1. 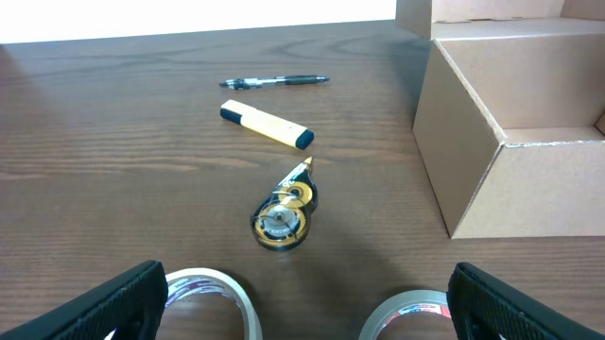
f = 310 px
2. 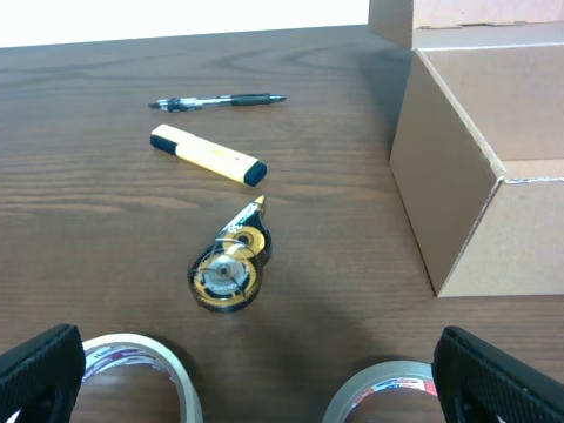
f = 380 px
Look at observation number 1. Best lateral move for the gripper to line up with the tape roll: right.
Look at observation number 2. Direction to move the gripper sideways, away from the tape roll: left.
